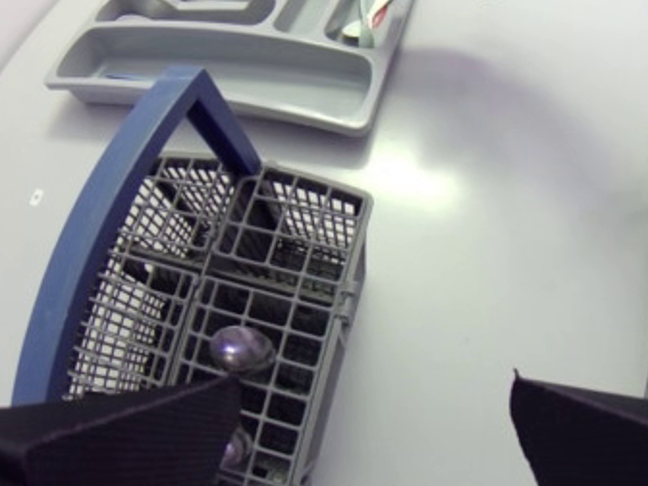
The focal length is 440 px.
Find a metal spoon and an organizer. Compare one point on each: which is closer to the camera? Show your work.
Metal spoon: pixel (242, 348), depth ≈ 18.6 cm
Organizer: pixel (297, 70), depth ≈ 38.6 cm
Comparison: 18.6 < 38.6
Closer to the camera: metal spoon
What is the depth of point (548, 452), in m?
0.08
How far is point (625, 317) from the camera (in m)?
0.33
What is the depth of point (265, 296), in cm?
20.7
